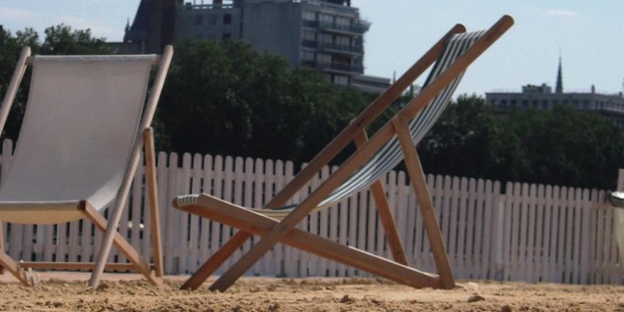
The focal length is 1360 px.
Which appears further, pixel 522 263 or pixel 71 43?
pixel 71 43

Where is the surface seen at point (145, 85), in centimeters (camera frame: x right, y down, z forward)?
(-105, -44, 856)

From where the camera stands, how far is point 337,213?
544 inches

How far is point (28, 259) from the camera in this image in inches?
488

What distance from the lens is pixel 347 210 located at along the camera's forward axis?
13.9 metres

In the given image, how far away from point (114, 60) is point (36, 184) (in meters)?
0.94

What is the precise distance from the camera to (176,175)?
12683mm

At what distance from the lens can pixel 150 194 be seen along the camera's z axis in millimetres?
8619

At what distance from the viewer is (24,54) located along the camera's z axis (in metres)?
8.62

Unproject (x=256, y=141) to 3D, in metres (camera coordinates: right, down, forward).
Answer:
(-2.22, -0.59, 54.64)

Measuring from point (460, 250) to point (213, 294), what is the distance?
771 centimetres

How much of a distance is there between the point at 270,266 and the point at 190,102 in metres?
40.4

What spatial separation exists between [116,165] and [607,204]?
30.2 ft

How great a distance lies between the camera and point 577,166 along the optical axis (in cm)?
6958

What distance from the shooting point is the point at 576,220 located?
51.8 feet

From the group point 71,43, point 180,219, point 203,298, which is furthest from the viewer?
point 71,43

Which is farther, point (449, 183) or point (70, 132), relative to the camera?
point (449, 183)

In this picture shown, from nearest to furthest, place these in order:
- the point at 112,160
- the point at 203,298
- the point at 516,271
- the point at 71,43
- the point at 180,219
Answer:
the point at 203,298
the point at 112,160
the point at 180,219
the point at 516,271
the point at 71,43

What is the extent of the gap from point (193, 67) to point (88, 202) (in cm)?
4815

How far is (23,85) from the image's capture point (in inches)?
1313

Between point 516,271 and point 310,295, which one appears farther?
point 516,271

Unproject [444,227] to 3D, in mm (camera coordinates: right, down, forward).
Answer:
(1403, 756, 14577)

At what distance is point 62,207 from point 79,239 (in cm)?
544
